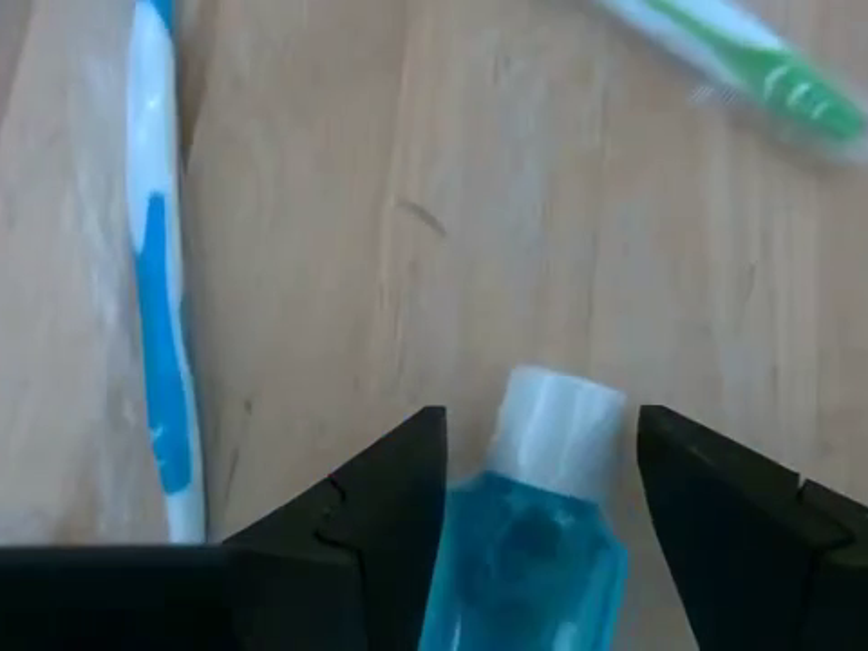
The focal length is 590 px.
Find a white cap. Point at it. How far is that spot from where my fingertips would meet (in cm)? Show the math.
Where the fingertips would meet: pixel (542, 428), depth ~ 10.9 cm
White cap: pixel (561, 413), depth ~ 11.5 cm
Forward = object depth - fingertip depth = 11.5 - 10.9 = 0.6 cm
Right of the fingertips ~ 0.4 cm
Down from the fingertips ~ -0.2 cm
Distance = sqrt(forward**2 + right**2 + down**2) = sqrt(0.6**2 + 0.4**2 + (-0.2)**2) = 0.7 cm
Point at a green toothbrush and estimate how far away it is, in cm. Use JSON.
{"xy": [706, 29], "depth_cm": 12.3}
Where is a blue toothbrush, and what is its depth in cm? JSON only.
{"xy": [150, 98], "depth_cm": 13.1}
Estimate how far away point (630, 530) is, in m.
0.113
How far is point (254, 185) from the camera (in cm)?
13.0
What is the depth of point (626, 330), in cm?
12.0
